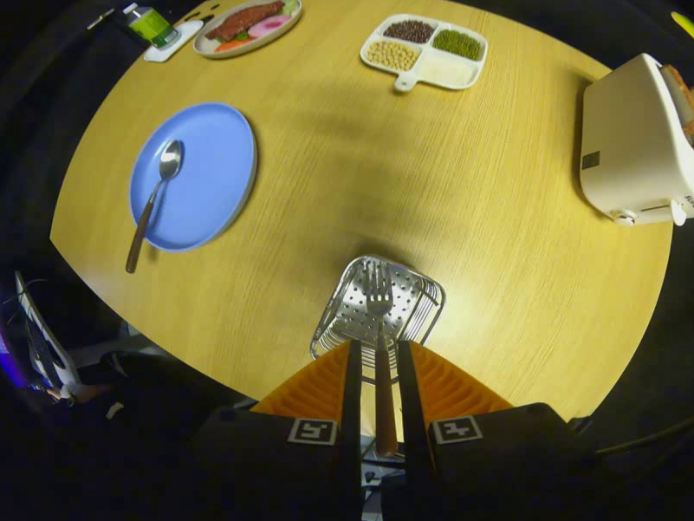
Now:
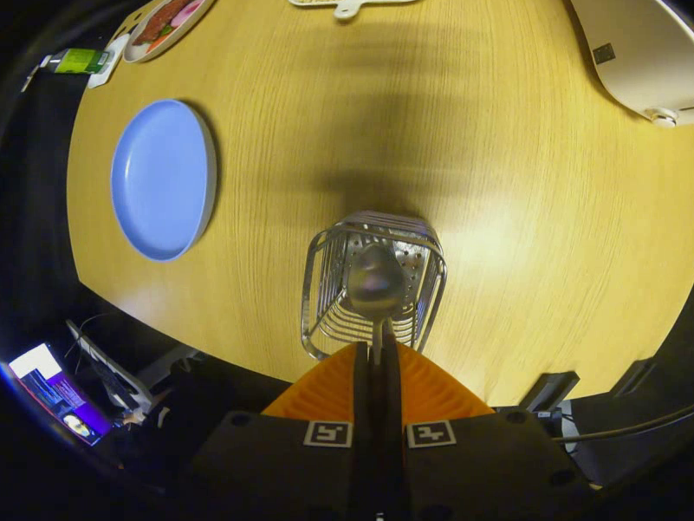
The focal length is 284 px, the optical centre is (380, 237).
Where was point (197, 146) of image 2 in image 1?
[245, 158]
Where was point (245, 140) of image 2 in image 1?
[286, 170]
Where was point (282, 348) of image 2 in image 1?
[254, 360]
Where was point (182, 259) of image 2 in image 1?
[183, 254]
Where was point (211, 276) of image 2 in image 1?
[206, 278]
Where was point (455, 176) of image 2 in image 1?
[449, 244]
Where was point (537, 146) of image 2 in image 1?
[517, 231]
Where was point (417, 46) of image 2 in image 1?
[447, 132]
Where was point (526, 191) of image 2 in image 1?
[500, 264]
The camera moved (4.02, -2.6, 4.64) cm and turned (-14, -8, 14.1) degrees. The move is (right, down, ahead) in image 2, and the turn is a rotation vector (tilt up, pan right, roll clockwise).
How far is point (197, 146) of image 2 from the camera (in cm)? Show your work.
Match in image 1: (245, 158)
Lens distortion: too large to triangulate
Depth by eye ≈ 24.5 cm
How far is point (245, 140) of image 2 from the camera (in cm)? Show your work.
Match in image 1: (286, 170)
Lens distortion: too large to triangulate
Depth by eye ≈ 24.5 cm
